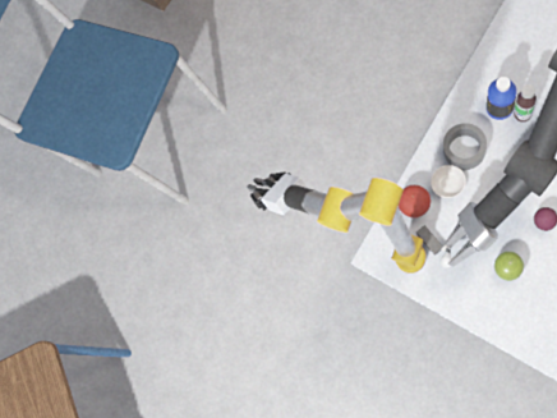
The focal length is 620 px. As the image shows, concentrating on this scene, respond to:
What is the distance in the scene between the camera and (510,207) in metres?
1.219

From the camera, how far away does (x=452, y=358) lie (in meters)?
2.004

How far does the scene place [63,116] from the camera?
6.859ft

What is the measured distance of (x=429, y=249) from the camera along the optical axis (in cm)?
145.1

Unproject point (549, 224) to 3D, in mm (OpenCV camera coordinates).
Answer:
(617, 36, 1343)

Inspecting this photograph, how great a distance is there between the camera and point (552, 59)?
1.135 m

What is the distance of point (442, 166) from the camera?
58.06 inches

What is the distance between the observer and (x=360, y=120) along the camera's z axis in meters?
2.306

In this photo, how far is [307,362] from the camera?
213.8 centimetres

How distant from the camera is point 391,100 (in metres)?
2.293
